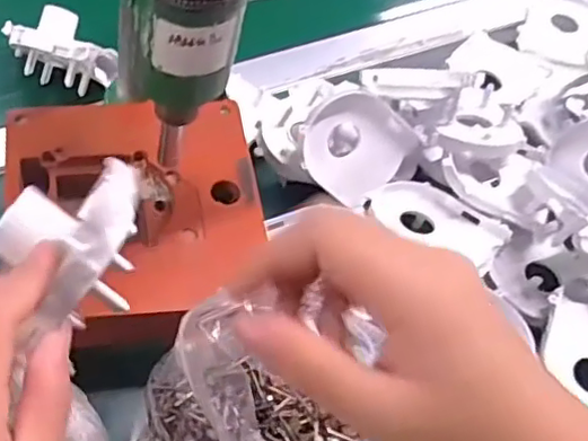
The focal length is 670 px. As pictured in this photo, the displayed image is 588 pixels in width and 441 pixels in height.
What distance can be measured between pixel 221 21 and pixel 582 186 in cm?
33.1

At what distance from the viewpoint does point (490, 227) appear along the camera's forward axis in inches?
19.44

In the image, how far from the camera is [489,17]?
631 mm

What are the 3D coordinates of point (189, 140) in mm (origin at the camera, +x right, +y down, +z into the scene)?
(-67, -49, 415)

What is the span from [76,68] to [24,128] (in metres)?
0.098

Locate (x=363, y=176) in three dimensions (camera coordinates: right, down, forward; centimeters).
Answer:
(4.2, -2.9, 49.0)

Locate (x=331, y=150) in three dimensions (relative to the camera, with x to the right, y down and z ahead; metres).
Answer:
(0.020, -0.046, 0.477)

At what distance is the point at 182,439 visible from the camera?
11.35 inches

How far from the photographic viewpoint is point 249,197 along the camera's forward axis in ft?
1.320

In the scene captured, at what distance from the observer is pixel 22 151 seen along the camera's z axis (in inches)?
15.07

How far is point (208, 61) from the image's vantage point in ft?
0.936

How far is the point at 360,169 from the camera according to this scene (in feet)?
1.600

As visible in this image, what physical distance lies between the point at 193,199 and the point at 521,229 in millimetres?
225

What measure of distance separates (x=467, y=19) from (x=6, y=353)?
546mm

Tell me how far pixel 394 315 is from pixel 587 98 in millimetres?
411

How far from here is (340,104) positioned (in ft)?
1.496

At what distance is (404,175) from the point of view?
0.520 metres

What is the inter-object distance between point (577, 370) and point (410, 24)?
0.330 meters
